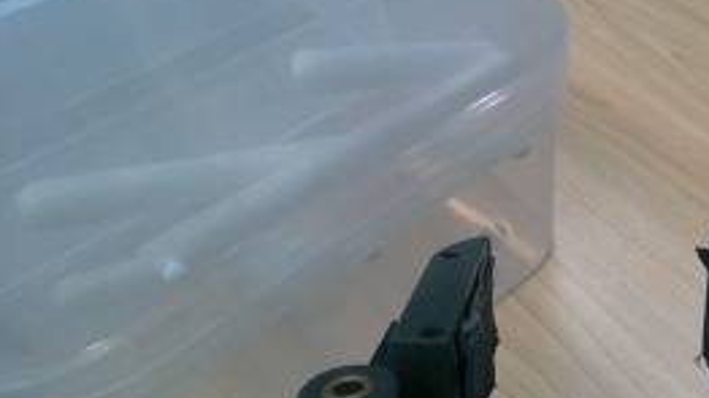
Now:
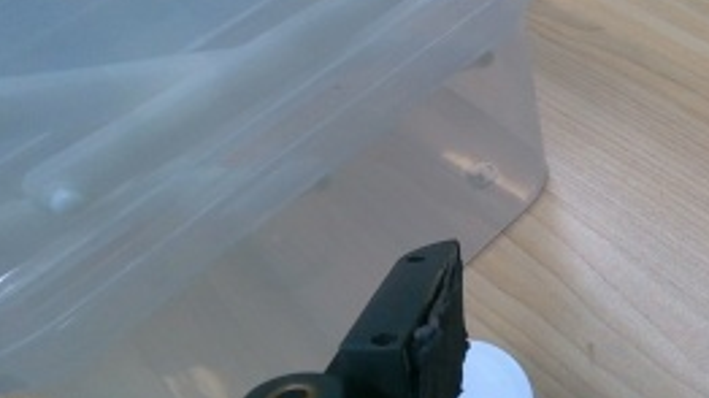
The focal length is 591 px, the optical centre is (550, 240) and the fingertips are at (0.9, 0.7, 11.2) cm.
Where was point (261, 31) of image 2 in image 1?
[347, 126]
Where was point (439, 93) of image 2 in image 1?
[482, 178]
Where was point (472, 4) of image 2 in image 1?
[523, 110]
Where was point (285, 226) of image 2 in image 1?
[337, 290]
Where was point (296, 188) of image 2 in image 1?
[355, 260]
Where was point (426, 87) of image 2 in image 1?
[475, 176]
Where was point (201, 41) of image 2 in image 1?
[287, 135]
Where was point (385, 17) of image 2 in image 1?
[453, 120]
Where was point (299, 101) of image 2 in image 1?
[371, 187]
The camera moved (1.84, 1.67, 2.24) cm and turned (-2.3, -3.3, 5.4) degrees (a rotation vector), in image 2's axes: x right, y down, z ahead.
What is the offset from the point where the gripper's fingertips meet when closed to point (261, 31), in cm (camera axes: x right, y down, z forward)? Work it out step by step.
Match in image 1: (347, 126)
Lens distortion: small
With the camera's turn undone = (347, 126) rotated by (2.3, 3.3, -5.4) degrees = (372, 121)
Disparity in x = 372 − 261 = 111 px
Pixels from centre = 372 − 550 = -178 px
Depth = (focal length × move right − pixels from centre × move ahead) / disparity = (591 × 1.84 − (-178) × 2.24) / 111 = (1087.44 − (-398.72)) / 111 = 1486.16 / 111 = 13.4 cm
Right of the camera = (x − centre x) × depth / focal length = (261 − 550) × 13.4 / 591 = -6.6 cm
Down from the camera = (y − centre y) × depth / focal length = (31 − 240) × 13.4 / 591 = -4.7 cm
Offset = (right, down, depth) − fingertips = (-6.6, -4.7, 13.4) − (0.9, 0.7, 11.2) = (-7.5, -5.4, 2.2) cm
Would the fingertips close on that exact spot? no
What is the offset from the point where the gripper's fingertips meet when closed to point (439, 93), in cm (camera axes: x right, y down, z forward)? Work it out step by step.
Match in image 1: (482, 178)
Lens distortion: small
With the camera's turn undone = (482, 178) rotated by (2.3, 3.3, -5.4) degrees = (509, 159)
Disparity in x = 509 − 439 = 70 px
Pixels from centre = 509 − 550 = -41 px
Depth = (focal length × move right − pixels from centre × move ahead) / disparity = (591 × 1.84 − (-41) × 2.24) / 70 = (1087.44 − (-91.84)) / 70 = 1179.28 / 70 = 16.8 cm
Right of the camera = (x − centre x) × depth / focal length = (439 − 550) × 16.8 / 591 = -3.2 cm
Down from the camera = (y − centre y) × depth / focal length = (93 − 240) × 16.8 / 591 = -4.2 cm
Offset = (right, down, depth) − fingertips = (-3.2, -4.2, 16.8) − (0.9, 0.7, 11.2) = (-4.1, -4.9, 5.6) cm
Would the fingertips close on that exact spot? no
